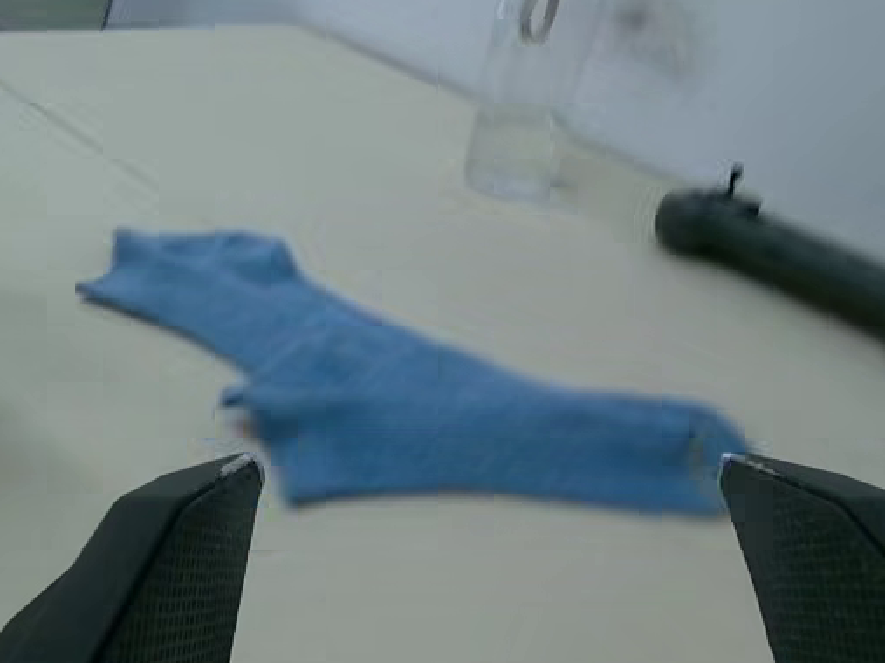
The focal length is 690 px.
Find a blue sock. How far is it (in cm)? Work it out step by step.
Position in the image: (362, 405)
Endpoints: (78, 291), (647, 510)
Size in pixels = sqrt((647 - 78)^2 + (510 - 291)^2) = 610 px
True size ≈ 26.9 cm
Depth = focal length * true size / size in pixels = 690 * 26.9 / 610 = 30.4 cm
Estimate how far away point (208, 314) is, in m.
0.32
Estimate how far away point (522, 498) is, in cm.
27.0
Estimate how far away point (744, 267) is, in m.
0.50
